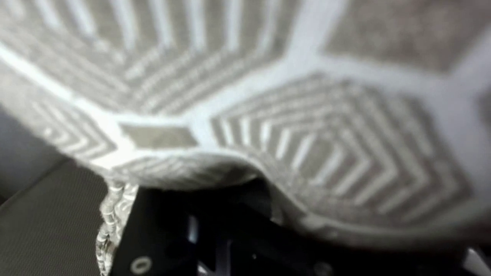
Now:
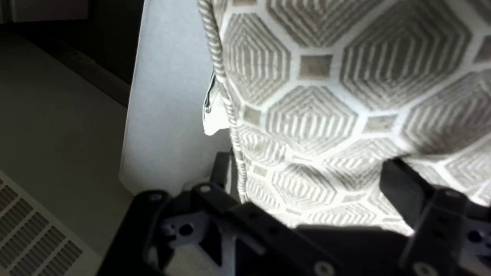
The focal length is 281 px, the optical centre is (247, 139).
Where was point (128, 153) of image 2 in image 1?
out of view
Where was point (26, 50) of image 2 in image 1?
out of view
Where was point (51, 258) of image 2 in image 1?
out of view
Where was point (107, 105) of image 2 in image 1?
out of view
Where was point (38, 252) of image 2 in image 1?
out of view
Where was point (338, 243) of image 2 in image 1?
on the gripper
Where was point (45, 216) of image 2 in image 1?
out of view
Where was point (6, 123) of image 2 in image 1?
out of view
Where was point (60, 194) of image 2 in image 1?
out of view
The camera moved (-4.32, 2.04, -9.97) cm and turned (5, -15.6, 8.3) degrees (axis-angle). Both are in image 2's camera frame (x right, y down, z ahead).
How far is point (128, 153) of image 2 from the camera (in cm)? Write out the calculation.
In image 1: out of view, so can't triangulate
Estimated depth ≈ 58.3 cm
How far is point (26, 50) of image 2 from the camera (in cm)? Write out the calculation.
In image 1: out of view, so can't triangulate
Estimated depth ≈ 94.3 cm
